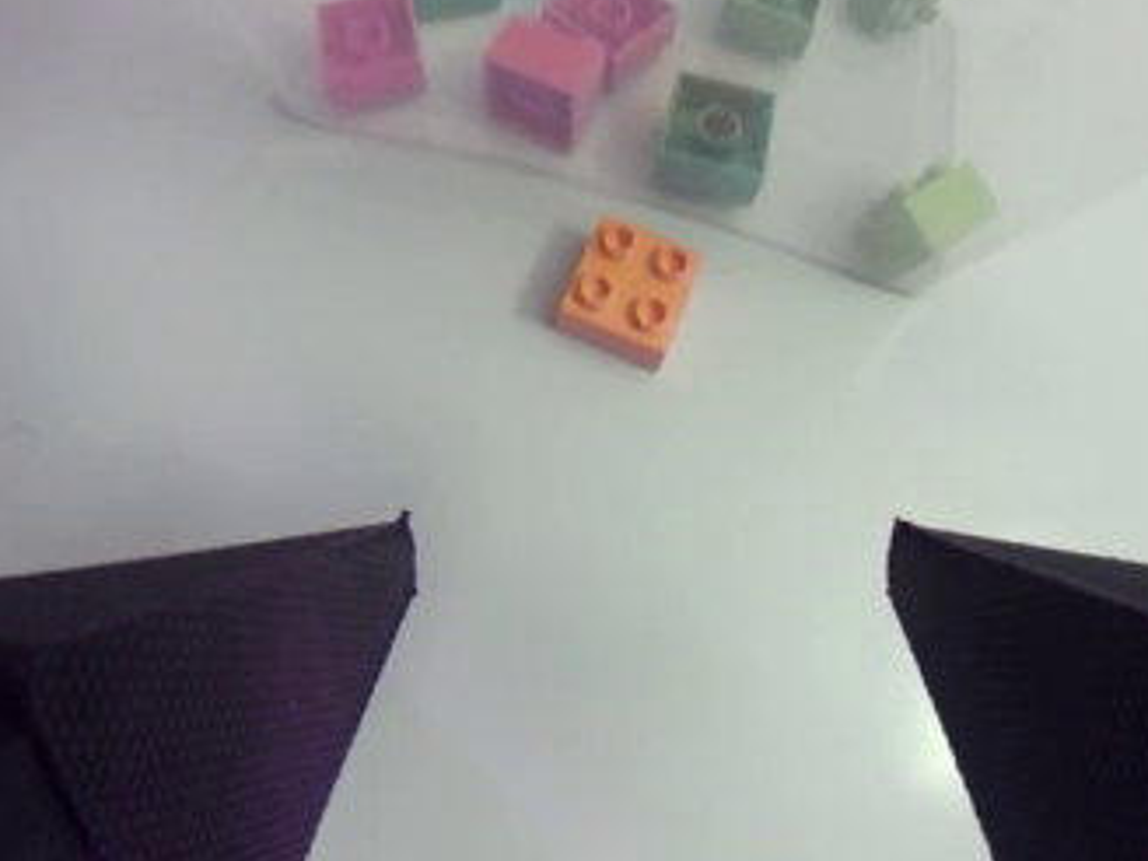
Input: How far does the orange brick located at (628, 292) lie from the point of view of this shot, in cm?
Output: approx. 21.5 cm
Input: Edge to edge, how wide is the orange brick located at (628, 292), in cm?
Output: approx. 3.2 cm
